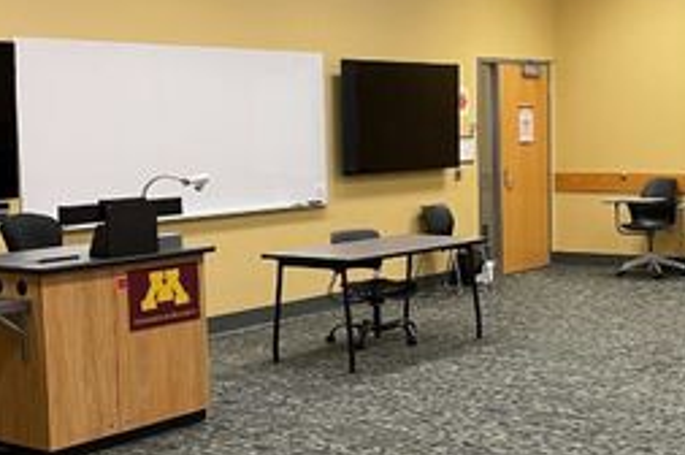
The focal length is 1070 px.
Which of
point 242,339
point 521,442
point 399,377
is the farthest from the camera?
point 242,339

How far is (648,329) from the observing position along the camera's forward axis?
7618mm

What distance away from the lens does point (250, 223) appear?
27.2ft

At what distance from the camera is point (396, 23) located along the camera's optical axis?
372 inches

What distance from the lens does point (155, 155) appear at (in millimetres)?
7680

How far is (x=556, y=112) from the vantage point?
11396 mm

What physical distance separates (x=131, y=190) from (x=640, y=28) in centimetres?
571

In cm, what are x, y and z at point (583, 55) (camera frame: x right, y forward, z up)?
(256, 1109, 182)

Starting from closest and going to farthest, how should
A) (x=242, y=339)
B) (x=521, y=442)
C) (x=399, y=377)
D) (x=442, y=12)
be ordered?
1. (x=521, y=442)
2. (x=399, y=377)
3. (x=242, y=339)
4. (x=442, y=12)

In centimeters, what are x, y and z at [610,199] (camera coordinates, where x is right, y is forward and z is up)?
(274, 1073, 29)

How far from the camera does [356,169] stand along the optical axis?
29.6 ft

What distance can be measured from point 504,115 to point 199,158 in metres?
3.95

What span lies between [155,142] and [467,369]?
9.08 ft

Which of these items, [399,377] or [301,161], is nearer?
[399,377]

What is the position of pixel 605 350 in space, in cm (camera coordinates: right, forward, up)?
(173, 695, -81)

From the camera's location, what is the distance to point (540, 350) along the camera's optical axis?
23.1 ft

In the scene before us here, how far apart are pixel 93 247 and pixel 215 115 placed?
2886mm

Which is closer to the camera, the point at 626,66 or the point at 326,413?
the point at 326,413

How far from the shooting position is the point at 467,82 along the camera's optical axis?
1022cm

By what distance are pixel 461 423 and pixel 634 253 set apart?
605cm

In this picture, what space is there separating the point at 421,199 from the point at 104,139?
11.2 feet

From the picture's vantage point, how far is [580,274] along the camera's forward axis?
10555 mm
